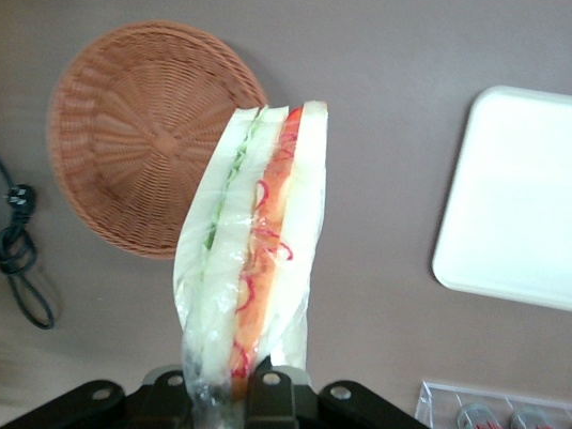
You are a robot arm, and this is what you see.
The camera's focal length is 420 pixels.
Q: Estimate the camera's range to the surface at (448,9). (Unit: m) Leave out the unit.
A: 0.507
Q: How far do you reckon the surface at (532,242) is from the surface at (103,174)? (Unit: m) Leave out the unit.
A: 0.587
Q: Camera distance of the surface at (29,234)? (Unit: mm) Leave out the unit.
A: 601
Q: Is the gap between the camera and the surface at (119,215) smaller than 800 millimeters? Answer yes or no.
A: Yes.
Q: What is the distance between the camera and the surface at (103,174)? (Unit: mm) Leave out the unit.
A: 562
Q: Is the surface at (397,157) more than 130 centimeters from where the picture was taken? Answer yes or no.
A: No.
